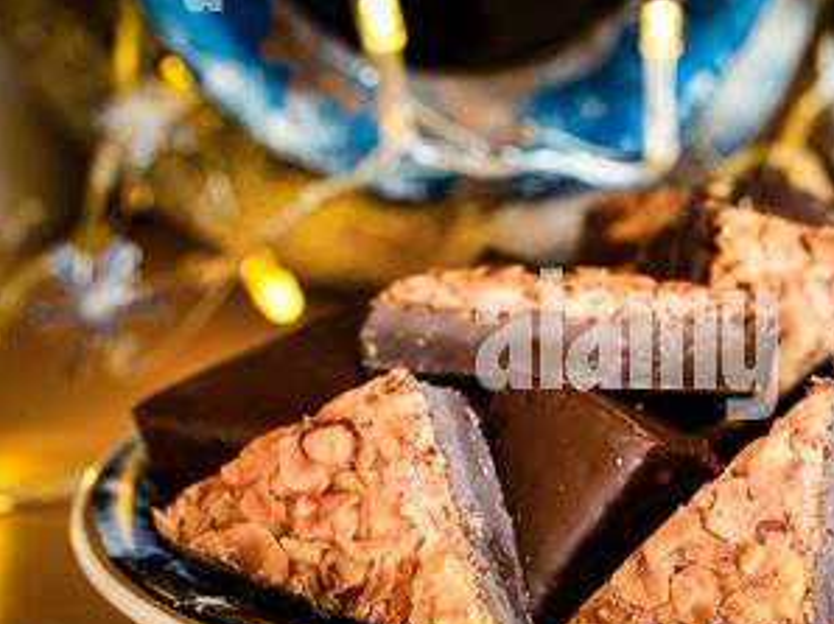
What distance is point (365, 558) from the camera at, in inches?
11.2 inches
distance from camera to the nut triangle pastry @ (373, 521), in inches?
11.3 inches
How far away does point (323, 549) sit from the point where this was shot, in inches?
11.3 inches
How far does the camera sit from point (186, 404), in inches?
12.7 inches
What's the camera depth reading for point (348, 362), in inches?
12.6 inches
Length of the straight line joining the nut triangle pastry @ (373, 521) and point (348, 362), in inches?
1.6 inches
